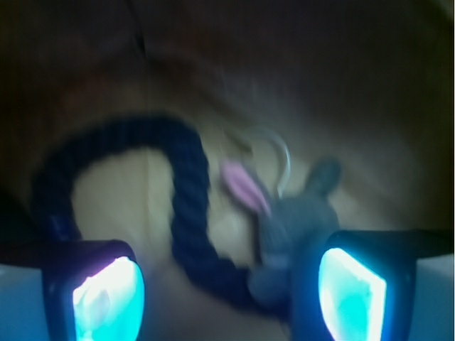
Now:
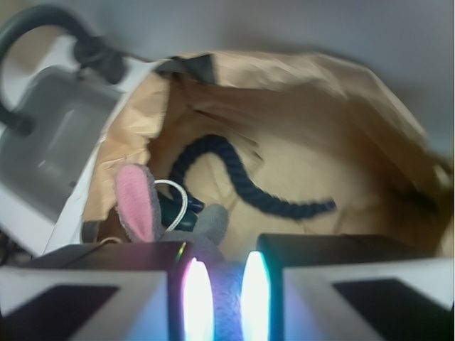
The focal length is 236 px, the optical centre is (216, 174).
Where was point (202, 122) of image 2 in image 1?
[161, 88]
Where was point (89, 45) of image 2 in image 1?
out of view
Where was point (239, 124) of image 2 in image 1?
[227, 111]
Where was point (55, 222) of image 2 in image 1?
out of view
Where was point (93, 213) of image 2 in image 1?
out of view
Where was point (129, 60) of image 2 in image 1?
out of view
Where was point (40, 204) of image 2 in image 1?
out of view
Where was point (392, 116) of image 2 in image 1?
out of view
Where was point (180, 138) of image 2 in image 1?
[109, 105]
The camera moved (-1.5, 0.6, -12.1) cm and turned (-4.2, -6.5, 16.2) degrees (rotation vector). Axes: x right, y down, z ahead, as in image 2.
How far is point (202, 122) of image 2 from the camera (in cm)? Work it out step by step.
Match in image 1: (161, 88)
Lens distortion: small
Without the rotation = (161, 88) rotated by (4.2, 6.5, -16.2) degrees = (163, 86)
Disparity in x = 163 - 202 = -39 px
Pixels from centre = 163 - 216 = -53 px
Depth = (focal length * move right - pixels from centre * move ahead) / disparity = (236 * (-1.5) - (-53) * (-12.1)) / (-39) = (-354 - 641.3) / (-39) = -995.3 / (-39) = 25.5 cm
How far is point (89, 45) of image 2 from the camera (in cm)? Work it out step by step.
Match in image 1: out of view, so can't triangulate
Depth by eye ~ 24.9 cm
